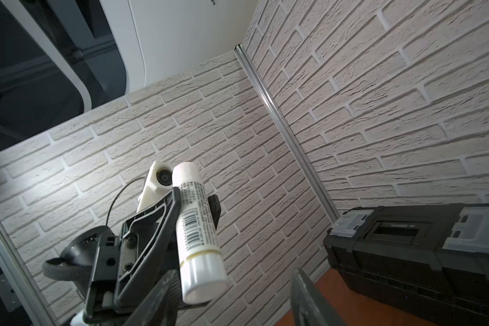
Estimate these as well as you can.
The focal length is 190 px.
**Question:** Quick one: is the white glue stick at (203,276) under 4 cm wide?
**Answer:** Yep

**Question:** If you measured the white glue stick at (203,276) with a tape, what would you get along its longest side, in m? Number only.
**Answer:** 0.098

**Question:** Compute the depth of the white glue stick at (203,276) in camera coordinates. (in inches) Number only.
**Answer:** 4.2

